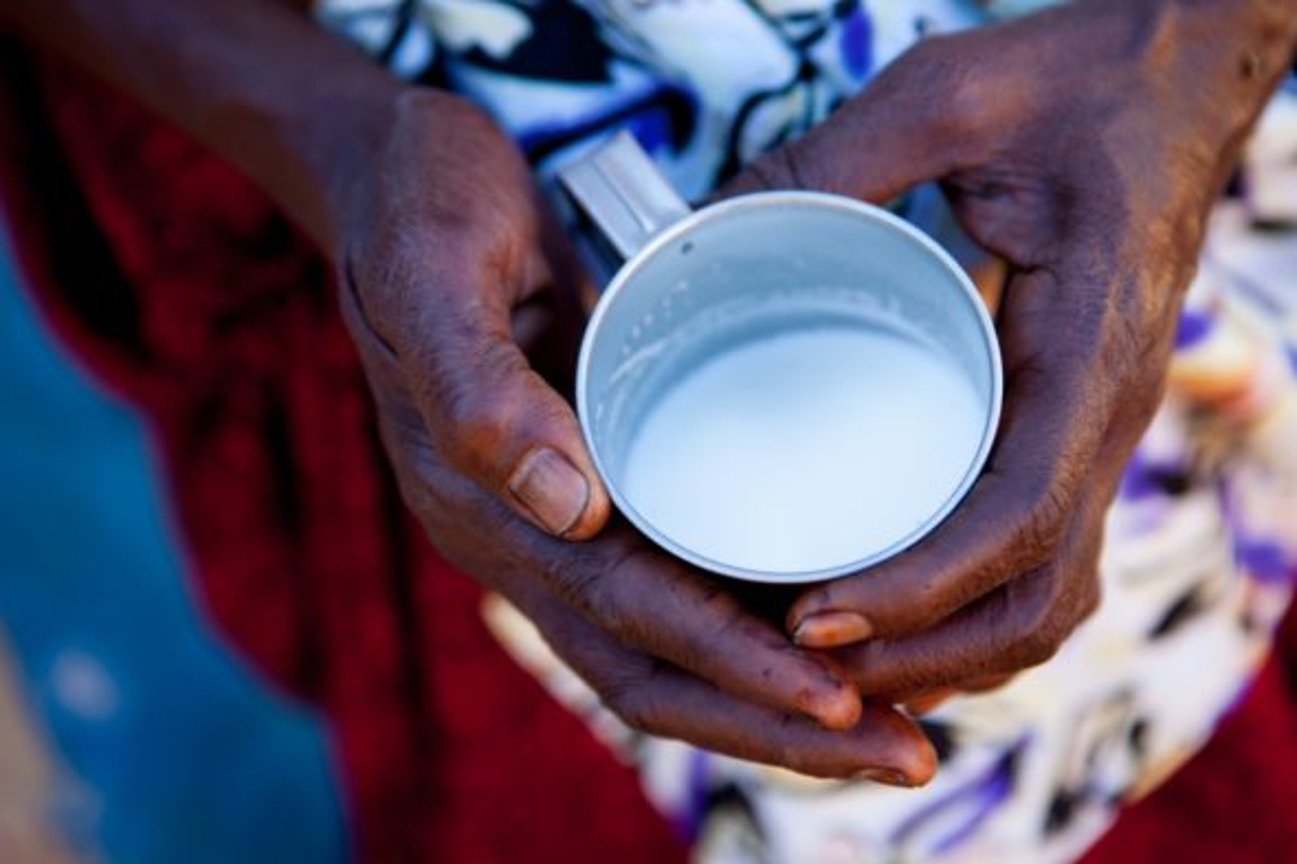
<question>Width of the metal cup greater than 10cm?</question>
<answer>Nope</answer>
<question>Looking at the rim of mug at pixel (761, 203), how wide is it?</question>
<answer>Around 8.4cm</answer>
<question>distance camera the rim of mug at pixel (761, 203)</question>
<answer>Around 50.1cm</answer>
